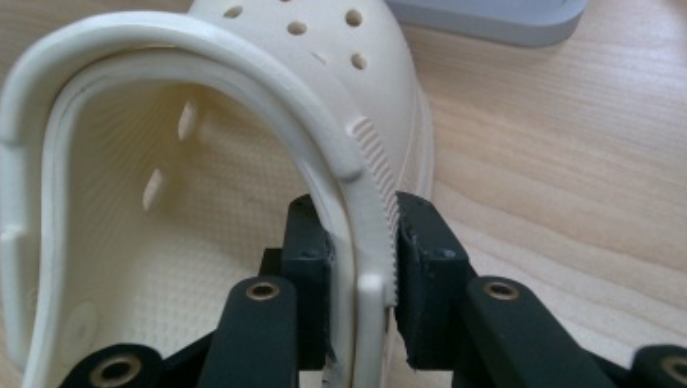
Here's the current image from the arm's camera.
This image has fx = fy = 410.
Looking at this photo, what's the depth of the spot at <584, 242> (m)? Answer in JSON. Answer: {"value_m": 0.157}
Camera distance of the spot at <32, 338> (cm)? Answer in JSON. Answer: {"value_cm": 9.7}
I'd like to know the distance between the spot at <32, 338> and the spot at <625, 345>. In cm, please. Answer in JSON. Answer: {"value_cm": 17.7}
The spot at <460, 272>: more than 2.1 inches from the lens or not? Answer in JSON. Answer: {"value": true}
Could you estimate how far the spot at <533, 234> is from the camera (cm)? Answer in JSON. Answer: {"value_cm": 16.2}
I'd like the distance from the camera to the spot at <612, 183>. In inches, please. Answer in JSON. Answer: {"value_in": 6.6}
